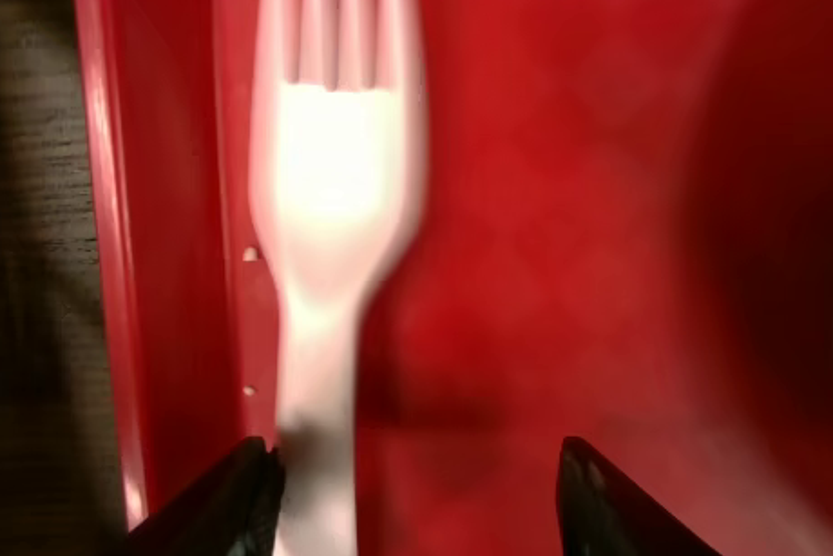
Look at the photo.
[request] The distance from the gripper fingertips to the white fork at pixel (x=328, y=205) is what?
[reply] 45 mm.
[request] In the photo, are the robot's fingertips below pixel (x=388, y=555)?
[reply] No.
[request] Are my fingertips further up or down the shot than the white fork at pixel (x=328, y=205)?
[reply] Down.
